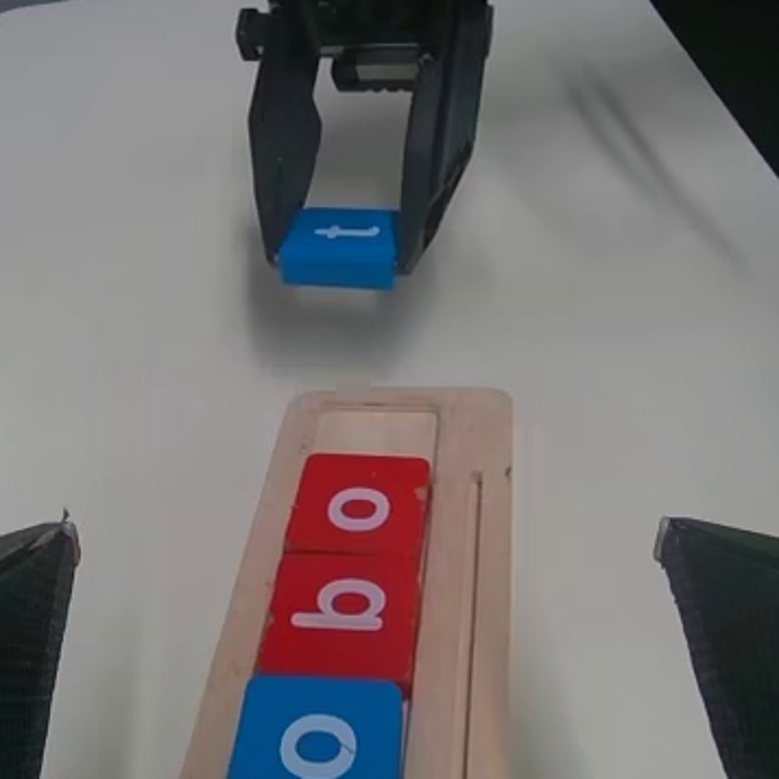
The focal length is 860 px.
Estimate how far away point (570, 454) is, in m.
0.207
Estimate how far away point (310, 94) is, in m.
0.262
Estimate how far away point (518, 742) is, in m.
0.155
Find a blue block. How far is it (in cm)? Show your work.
Pixel: (317, 747)
Edge pixels: (233, 751), (400, 769)
Size in the image = √((400 - 233)² + (769 - 751)²) = 168 px
Real size ≈ 2.5 cm
Distance = focal length × real size / size in the image = 860 × 2.5 / 168 = 12.8 cm
